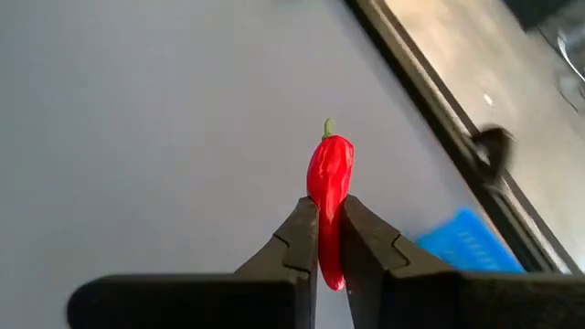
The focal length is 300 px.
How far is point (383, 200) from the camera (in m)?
0.282
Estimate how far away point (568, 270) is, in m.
0.304
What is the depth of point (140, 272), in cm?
20.2
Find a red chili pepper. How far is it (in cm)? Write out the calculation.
Position in the image: (332, 160)
Edges: (322, 272), (332, 136)
Apparent size = sqrt((332 - 322)^2 + (272 - 136)^2) = 136 px
True size: about 4.7 cm
Depth = focal length * true size / apparent size = 300 * 4.7 / 136 = 10.4 cm
